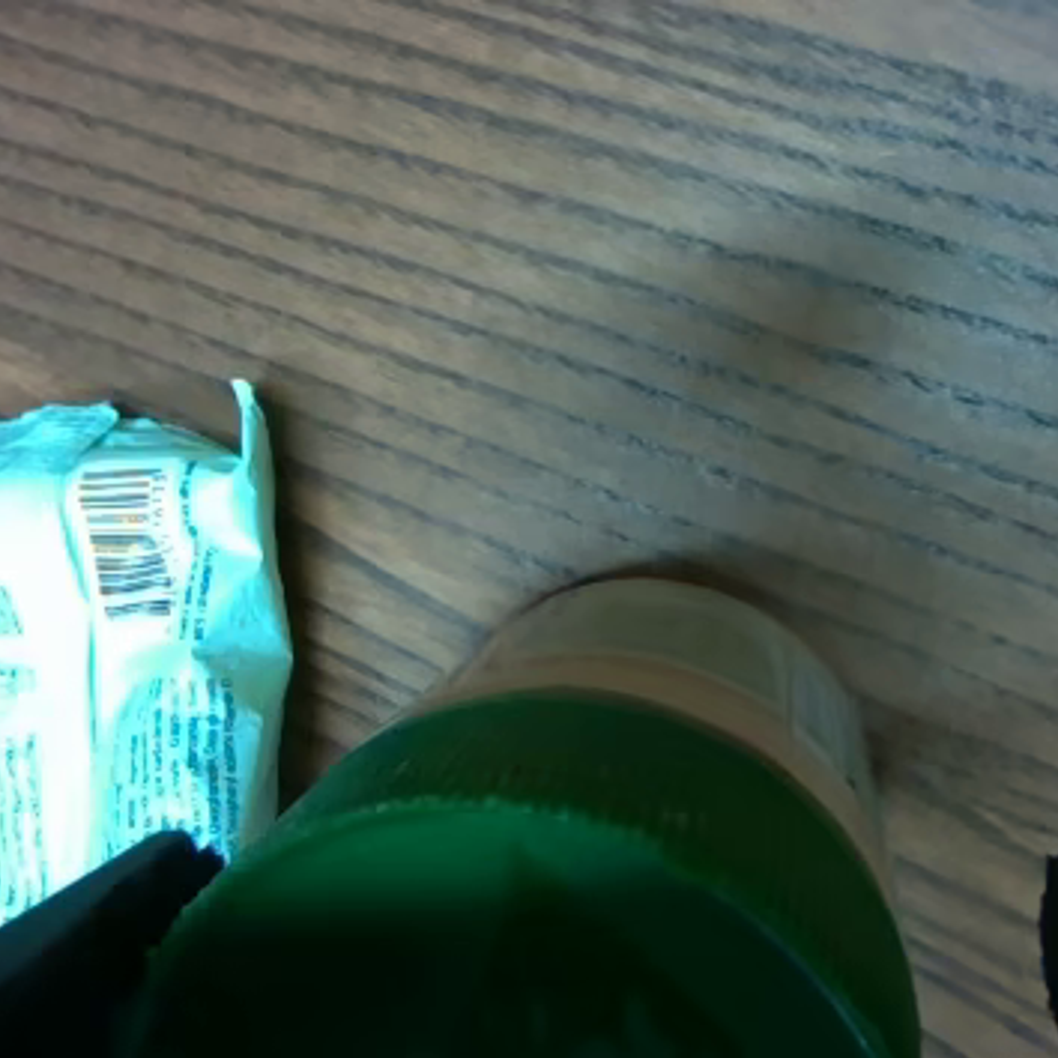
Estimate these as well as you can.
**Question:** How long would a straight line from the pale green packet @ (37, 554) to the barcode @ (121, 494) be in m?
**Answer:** 0.017 m.

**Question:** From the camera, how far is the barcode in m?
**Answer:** 0.139 m.

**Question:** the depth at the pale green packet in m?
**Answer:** 0.142 m.

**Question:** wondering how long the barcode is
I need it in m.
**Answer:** 0.021 m.

